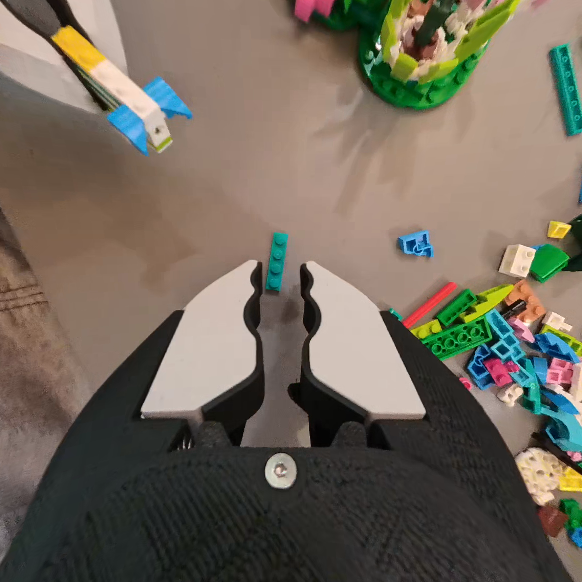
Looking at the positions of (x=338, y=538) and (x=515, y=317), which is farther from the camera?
(x=515, y=317)

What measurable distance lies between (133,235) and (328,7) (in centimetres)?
15.6

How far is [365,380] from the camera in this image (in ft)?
0.237

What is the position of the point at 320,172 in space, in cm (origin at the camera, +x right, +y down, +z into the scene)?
(1.6, -6.8, 15.2)

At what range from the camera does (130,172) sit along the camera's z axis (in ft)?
0.481

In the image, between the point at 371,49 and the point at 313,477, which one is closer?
the point at 313,477

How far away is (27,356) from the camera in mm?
201

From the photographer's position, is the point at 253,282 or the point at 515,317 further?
the point at 515,317

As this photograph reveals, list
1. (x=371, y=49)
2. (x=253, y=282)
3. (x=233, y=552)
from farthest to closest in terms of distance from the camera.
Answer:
(x=371, y=49) > (x=253, y=282) > (x=233, y=552)

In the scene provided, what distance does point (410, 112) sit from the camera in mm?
151

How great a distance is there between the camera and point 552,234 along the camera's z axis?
160mm

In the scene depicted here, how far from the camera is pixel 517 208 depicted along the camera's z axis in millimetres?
160

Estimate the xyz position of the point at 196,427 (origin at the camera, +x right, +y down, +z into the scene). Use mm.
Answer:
(-22, 31, 63)

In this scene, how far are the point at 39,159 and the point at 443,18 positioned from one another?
0.208 meters

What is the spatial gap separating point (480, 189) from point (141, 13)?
0.691 ft

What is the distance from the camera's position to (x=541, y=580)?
0.044 meters

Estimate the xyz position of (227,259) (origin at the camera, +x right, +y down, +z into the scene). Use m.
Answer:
(-0.037, -0.019, 0.155)

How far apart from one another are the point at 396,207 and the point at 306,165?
0.057m

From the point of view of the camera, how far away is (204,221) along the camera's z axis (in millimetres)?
152

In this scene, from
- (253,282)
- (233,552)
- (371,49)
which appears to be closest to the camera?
(233,552)

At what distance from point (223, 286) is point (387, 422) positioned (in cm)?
7.1

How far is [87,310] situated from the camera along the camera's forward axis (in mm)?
153

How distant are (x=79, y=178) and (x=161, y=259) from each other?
0.205ft
